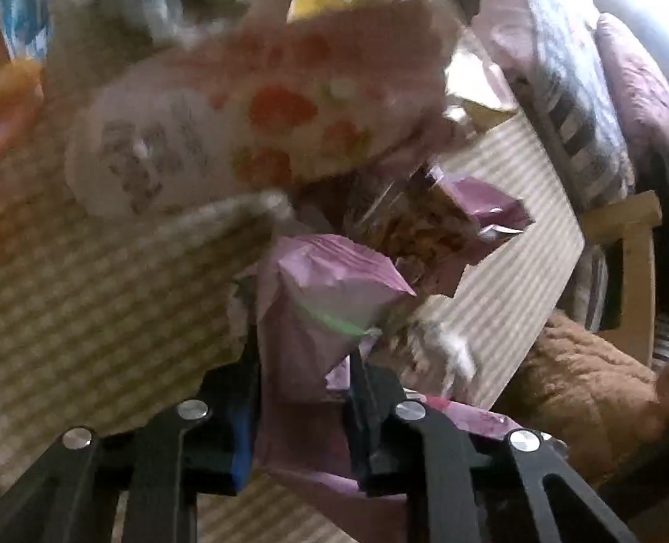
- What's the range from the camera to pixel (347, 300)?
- around 3.7 inches
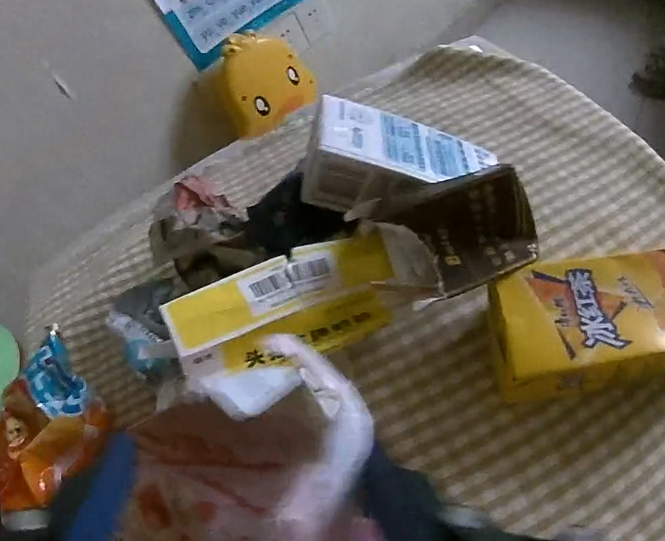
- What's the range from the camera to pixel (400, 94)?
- around 13.8 inches
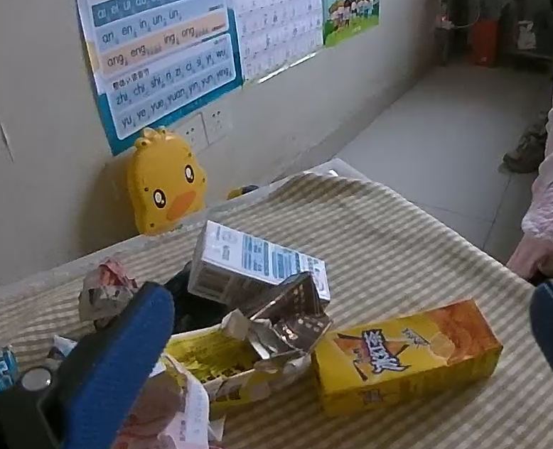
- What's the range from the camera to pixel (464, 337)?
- around 11.5 inches
